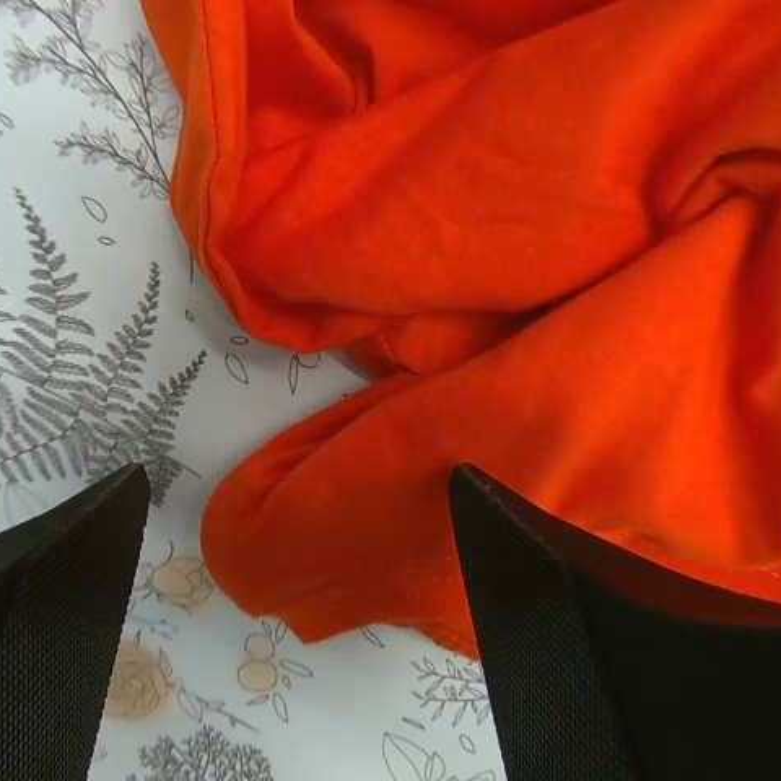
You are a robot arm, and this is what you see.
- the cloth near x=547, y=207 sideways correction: 5.4 centimeters right.
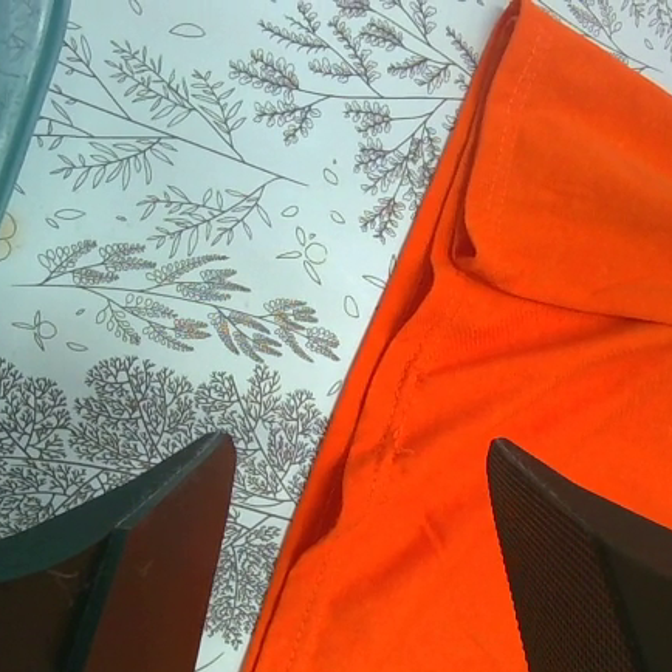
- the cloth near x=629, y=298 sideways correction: 11.7 centimeters right.
